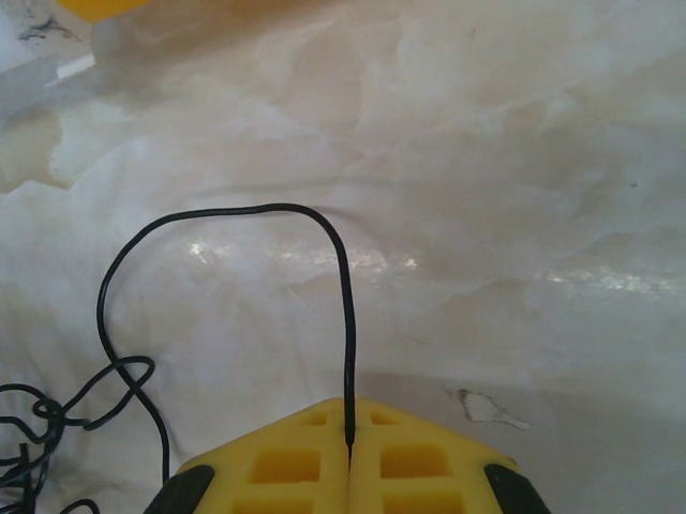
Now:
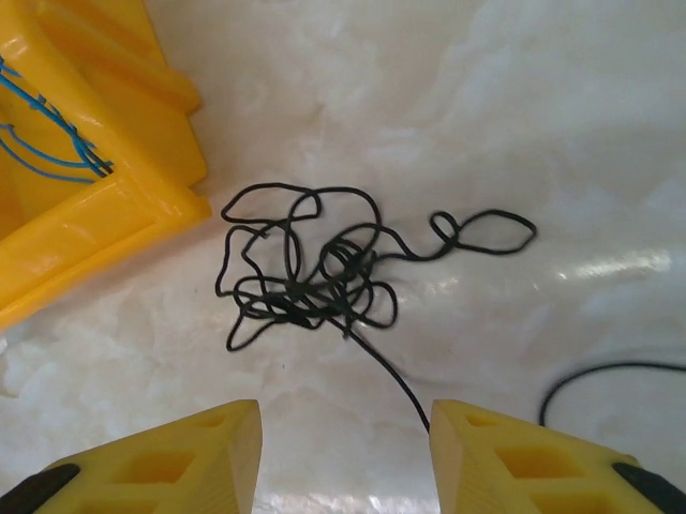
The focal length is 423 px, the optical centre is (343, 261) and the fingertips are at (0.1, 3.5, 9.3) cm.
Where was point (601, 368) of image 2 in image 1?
out of view
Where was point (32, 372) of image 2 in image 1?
[105, 151]
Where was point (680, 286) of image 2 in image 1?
out of view
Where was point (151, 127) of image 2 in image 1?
out of view
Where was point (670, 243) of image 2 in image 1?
out of view
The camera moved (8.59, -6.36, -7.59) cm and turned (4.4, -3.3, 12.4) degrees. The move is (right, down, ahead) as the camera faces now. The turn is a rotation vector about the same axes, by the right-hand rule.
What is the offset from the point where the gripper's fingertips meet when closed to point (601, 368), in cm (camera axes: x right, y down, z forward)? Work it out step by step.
Match in image 1: out of view, so can't triangulate
Depth by eye ≈ 12.8 cm
Right of the camera = (x - centre x) × depth / focal length = (601 - 343) × 12.8 / 423 = 7.8 cm
Down from the camera = (y - centre y) × depth / focal length = (368 - 261) × 12.8 / 423 = 3.2 cm
From the fingertips = (right, down, depth) - fingertips = (7.8, 3.2, 12.8) - (0.1, 3.5, 9.3) = (7.7, -0.3, 3.5) cm
Between the fingers? no
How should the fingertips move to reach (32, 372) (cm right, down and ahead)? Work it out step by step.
Match in image 1: (105, 151)
Lens distortion: small
With the camera's turn undone = (105, 151) rotated by (-4.4, 3.3, -12.4) degrees = (125, 236)
Disparity in y = 236 - 372 = -136 px
Pixels from centre = 236 - 261 = -25 px
Depth = (focal length × move down - pixels from centre × move ahead) / disparity = (423 × (-6.36) - (-25) × (-7.59)) / (-136) = (-2690.28 - 189.75) / (-136) = -2880.03 / (-136) = 21.2 cm
Right of the camera ≈ -15.8 cm
Down from the camera ≈ 5.6 cm
From the fingertips = (right, down, depth) - fingertips = (-15.8, 5.6, 21.2) - (0.1, 3.5, 9.3) = (-15.9, 2.1, 11.9) cm
Between the fingers? no
